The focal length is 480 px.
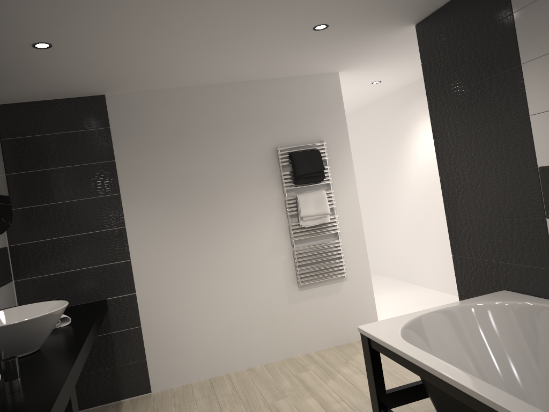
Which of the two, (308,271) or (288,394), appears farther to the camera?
(308,271)

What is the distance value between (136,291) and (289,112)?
6.78 ft

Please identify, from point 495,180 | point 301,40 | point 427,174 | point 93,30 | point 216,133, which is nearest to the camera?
point 93,30

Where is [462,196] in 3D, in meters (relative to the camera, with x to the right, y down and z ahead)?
(1.27, 0.04, 3.20)

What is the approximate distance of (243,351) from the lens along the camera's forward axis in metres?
4.17

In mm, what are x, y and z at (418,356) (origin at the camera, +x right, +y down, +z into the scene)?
(637, 735, 2104)

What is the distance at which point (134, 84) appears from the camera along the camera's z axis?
3826 millimetres

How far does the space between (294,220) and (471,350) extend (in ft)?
6.64

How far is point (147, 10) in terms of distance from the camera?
247cm

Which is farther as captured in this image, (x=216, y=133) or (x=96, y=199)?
(x=216, y=133)

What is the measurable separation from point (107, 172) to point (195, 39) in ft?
5.00

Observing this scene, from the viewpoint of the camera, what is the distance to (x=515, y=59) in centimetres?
259

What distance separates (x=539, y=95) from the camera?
8.12 feet

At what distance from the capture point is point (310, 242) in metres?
4.37

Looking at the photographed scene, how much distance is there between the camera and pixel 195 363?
4.06 m

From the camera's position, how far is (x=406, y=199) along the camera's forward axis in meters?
6.20

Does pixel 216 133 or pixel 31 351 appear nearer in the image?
pixel 31 351

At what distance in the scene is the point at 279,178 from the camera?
14.2 ft

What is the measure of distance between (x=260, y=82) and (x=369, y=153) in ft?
10.2

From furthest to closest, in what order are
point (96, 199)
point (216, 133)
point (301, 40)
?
point (216, 133)
point (96, 199)
point (301, 40)

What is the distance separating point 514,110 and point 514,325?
1195 millimetres

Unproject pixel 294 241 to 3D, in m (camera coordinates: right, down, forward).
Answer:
(0.18, 0.46, 4.31)

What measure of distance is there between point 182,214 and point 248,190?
623mm
